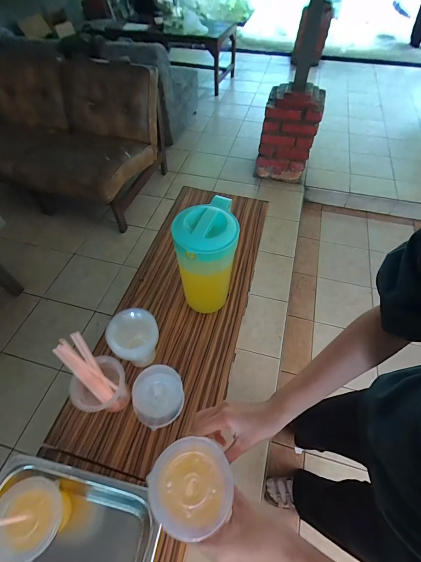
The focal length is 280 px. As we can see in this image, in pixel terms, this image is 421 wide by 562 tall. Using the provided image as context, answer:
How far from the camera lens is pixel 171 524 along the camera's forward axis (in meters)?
0.291

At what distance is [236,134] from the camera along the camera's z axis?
7.148 feet

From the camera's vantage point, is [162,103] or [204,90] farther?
[204,90]

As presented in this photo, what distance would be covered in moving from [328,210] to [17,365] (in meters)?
1.932

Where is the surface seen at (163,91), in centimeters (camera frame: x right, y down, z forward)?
(-27.4, -110.1, 163.4)

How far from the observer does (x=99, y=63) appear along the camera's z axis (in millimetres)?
1294

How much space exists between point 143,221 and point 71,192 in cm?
39.4

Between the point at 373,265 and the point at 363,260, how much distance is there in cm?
5.6

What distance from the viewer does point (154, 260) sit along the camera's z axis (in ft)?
2.472

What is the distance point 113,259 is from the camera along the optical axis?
5.383 ft

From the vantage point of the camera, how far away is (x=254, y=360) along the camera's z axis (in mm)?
1186

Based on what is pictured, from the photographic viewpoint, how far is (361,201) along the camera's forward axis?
1.850 metres

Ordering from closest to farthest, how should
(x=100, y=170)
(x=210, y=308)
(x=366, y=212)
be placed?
(x=210, y=308) → (x=100, y=170) → (x=366, y=212)

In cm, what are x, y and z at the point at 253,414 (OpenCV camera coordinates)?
(5.7, 17.6, 37.0)

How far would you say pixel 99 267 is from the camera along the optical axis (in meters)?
1.479

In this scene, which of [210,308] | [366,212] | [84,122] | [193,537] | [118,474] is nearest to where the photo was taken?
[193,537]

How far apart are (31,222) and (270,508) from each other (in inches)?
73.04

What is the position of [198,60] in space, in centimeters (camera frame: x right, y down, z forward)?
(-10.2, -184.8, 235.0)

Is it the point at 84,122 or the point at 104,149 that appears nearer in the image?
the point at 104,149

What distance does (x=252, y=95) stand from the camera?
8.065 feet

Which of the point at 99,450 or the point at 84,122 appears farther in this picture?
the point at 84,122

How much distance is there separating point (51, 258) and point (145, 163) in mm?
738

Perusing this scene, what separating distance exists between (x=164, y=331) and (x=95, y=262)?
1009 mm
